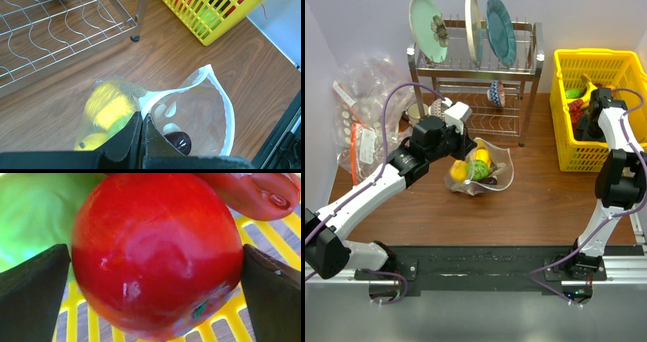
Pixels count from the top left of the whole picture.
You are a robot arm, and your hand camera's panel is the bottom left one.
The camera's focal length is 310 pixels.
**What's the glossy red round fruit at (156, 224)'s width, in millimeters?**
I'd put it at 68 mm.

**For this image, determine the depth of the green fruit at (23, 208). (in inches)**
That's 6.1 in.

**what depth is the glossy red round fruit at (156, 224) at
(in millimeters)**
I'd estimate 112 mm.

